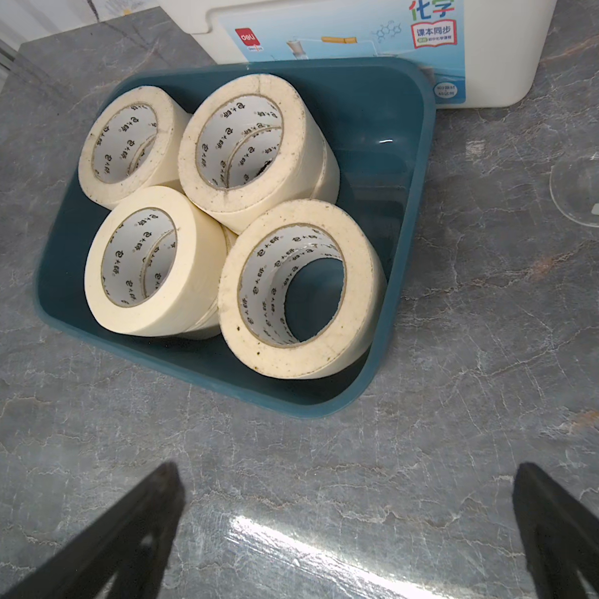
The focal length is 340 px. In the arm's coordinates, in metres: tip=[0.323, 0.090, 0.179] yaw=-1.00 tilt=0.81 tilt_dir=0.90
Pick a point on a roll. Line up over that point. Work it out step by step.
Roll: pixel (305, 231)
Spot straight below the gripper: (419, 433)
Error right in the image ≈ -0.064 m
Error up in the image ≈ 0.129 m
Image right, in the arm's axes = (cos(yaw), sin(yaw)) = (cos(-1.00), sin(-1.00)) = (0.540, -0.841)
Image up, in the arm's axes = (-sin(yaw), cos(yaw)) = (0.841, 0.540)
Move = error right · image right + error up · image up = -0.064 · (0.540, -0.841) + 0.129 · (0.841, 0.540) = (0.074, 0.123) m
Target = tip + move = (0.323, 0.090) + (0.074, 0.123) = (0.397, 0.213) m
Length of the move = √(0.074² + 0.123²) = 0.144 m
Lined up before moving (within 0.02 m)? 0.144 ≥ 0.02, so no
